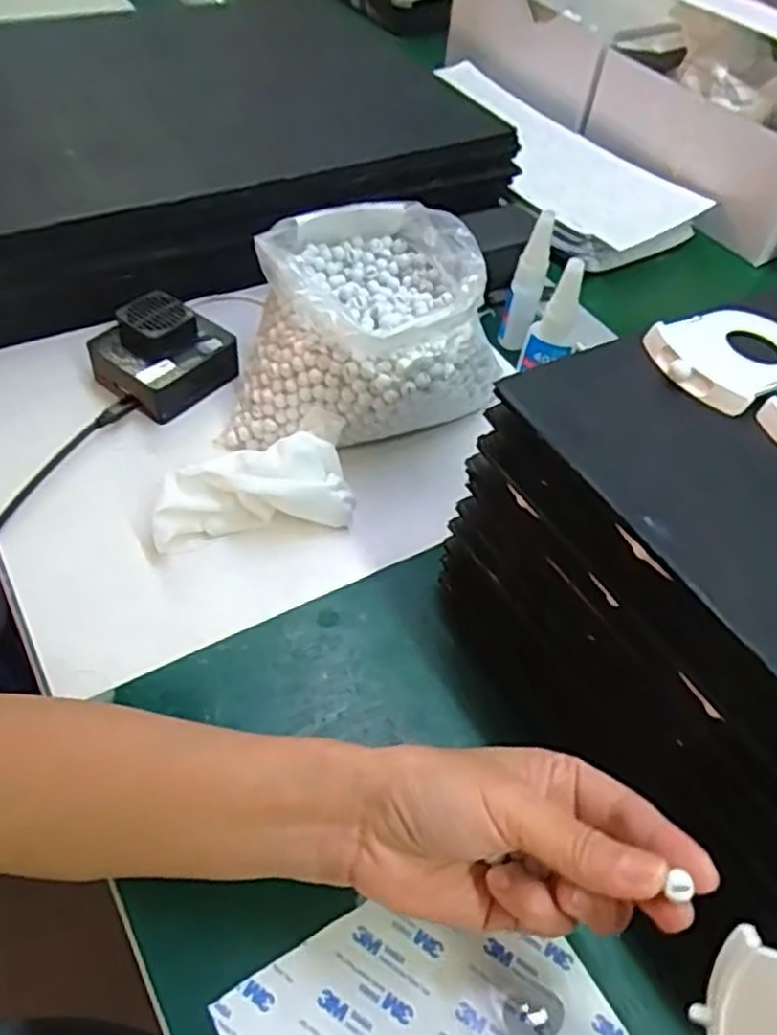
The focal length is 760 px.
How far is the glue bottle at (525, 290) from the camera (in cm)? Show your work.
Edges: (550, 210), (508, 351)
True size ≈ 11.2 cm
Apparent size = √((550 - 508)² + (351 - 210)²) = 147 px
Distance from the camera = focal length · true size / apparent size = 760 · 11.2 / 147 = 57.9 cm
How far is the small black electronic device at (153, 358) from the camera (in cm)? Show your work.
Edges: (119, 409), (232, 333)
True size ≈ 9.4 cm
Apparent size = √((232 - 119)² + (409 - 333)²) = 136 px
Distance from the camera = focal length · true size / apparent size = 760 · 9.4 / 136 = 52.5 cm
